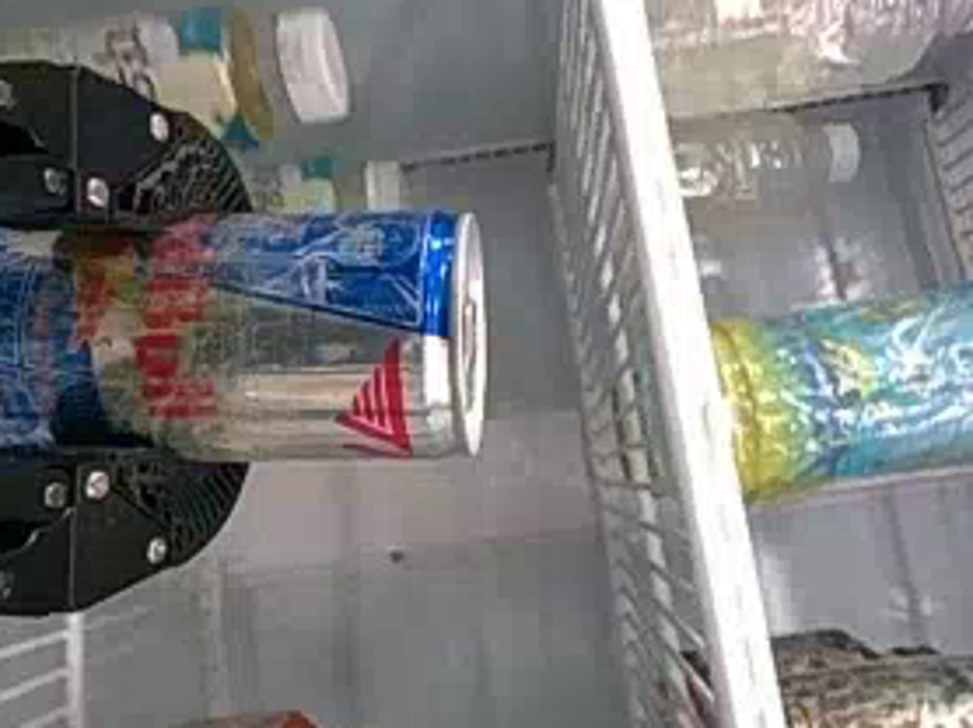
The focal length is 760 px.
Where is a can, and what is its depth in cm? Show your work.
Pixel: (250, 337)
Edge pixels: (170, 230), (173, 450)
Apparent span = √((173 − 170)² + (450 − 230)²) = 220 px
Real span ≈ 4.5 cm
Distance = focal length × real span ÷ apparent span = 760 × 4.5 ÷ 220 = 15.5 cm
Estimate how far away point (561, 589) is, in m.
0.516
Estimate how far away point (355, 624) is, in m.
0.522
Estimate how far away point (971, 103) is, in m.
0.507
